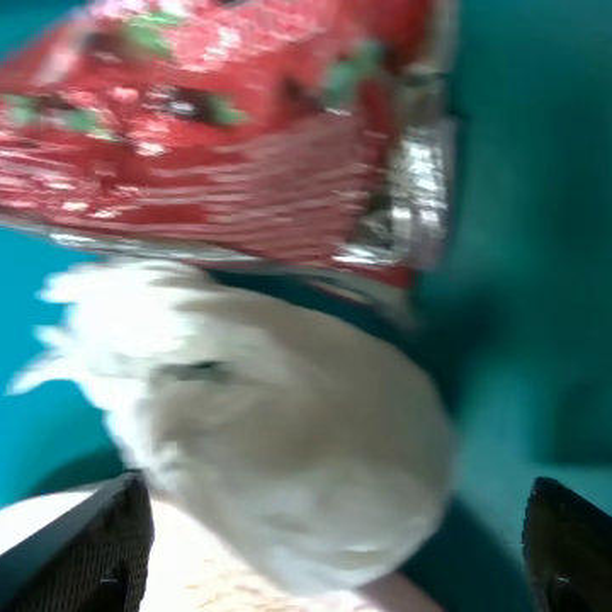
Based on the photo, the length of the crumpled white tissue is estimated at 8.3 cm.
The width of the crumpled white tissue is 4.0 cm.
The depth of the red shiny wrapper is 9.4 cm.
